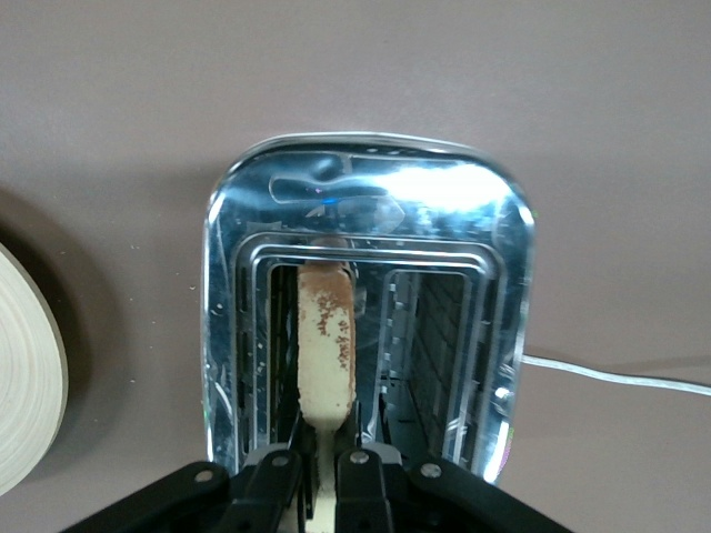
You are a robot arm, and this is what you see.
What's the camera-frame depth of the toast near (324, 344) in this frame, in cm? 13.9
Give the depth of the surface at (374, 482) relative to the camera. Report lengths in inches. 4.1
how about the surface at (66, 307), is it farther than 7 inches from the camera yes
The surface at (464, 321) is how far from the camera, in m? 0.211
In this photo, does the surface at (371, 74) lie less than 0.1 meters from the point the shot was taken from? no
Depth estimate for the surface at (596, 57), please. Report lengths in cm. 34.1
